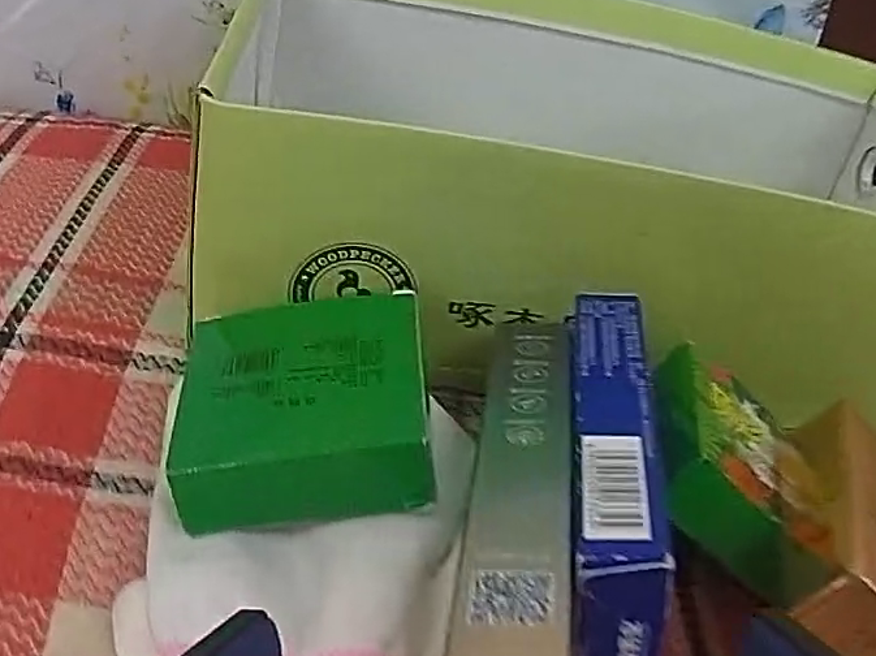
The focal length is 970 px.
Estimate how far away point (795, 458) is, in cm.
25.8
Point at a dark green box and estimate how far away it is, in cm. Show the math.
Position in the image: (302, 410)
Edge pixels: (174, 427), (426, 398)
Size in the image = √((426 - 174)² + (427 - 398)²) = 254 px
True size ≈ 6.0 cm
Depth = focal length · true size / size in the image = 970 · 6.0 / 254 = 22.9 cm
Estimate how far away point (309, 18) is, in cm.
36.4
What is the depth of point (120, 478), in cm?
24.2
